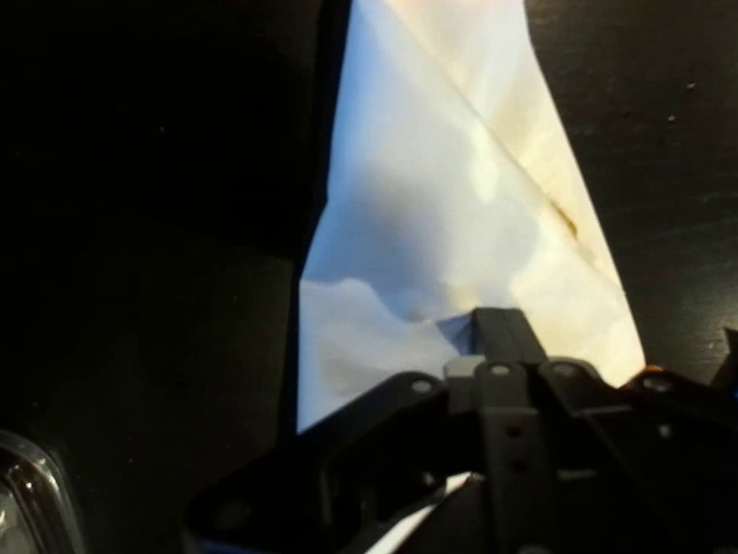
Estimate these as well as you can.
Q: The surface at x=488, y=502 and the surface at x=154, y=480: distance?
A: about 14.0 cm
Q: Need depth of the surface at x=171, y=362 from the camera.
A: about 17.1 cm
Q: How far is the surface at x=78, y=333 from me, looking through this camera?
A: about 16.1 cm
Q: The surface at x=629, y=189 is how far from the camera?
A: about 17.9 cm
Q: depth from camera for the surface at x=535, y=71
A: about 15.1 cm
